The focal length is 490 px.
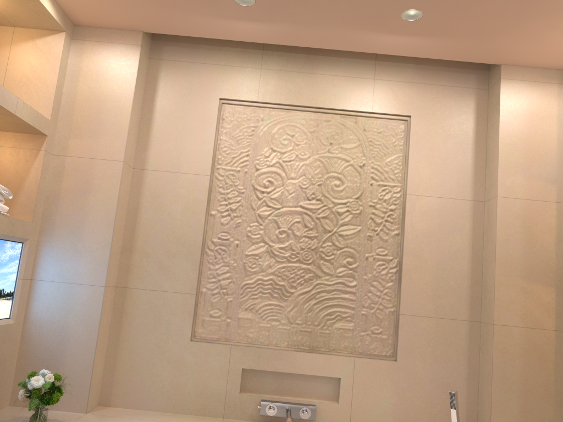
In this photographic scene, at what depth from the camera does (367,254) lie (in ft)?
8.58

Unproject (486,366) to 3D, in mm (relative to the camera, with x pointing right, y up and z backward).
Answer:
(1019, -775, -2425)

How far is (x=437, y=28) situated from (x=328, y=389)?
73.6 inches

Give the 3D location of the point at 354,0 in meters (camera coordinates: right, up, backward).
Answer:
(0.32, 0.93, -2.15)

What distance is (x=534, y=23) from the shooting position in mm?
2196

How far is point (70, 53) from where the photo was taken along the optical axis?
2.59 metres

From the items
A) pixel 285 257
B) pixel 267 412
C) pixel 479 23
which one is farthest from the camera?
pixel 285 257

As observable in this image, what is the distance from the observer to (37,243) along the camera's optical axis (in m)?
2.44

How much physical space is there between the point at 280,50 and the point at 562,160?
161 cm

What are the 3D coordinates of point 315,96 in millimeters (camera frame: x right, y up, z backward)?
(189, 640, -2720)

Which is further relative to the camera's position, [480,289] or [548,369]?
[480,289]

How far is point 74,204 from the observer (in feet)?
8.11

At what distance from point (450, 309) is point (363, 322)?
18.0 inches

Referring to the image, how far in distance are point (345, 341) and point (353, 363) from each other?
0.38 feet

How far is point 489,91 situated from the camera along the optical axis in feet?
8.91

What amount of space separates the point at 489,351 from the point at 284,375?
3.38 feet

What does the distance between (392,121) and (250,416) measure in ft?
5.72

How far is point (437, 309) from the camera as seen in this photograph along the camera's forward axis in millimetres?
2547

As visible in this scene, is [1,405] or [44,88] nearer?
[1,405]

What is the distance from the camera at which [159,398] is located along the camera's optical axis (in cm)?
247

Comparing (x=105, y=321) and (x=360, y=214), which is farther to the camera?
(x=360, y=214)

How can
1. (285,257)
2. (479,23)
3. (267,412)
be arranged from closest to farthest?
1. (479,23)
2. (267,412)
3. (285,257)

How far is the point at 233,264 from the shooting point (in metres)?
2.61
